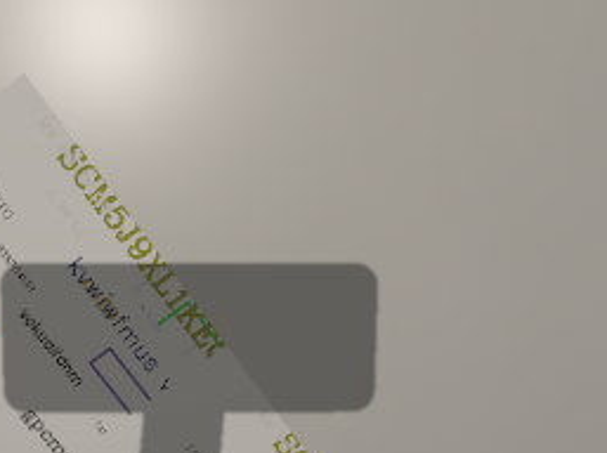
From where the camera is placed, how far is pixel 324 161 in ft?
0.900

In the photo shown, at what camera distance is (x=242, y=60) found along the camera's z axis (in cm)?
26.7

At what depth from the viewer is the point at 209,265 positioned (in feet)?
0.890

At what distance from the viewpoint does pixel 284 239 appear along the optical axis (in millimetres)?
274

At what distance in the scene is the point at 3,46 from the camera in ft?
0.838

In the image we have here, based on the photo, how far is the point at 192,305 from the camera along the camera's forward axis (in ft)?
0.890
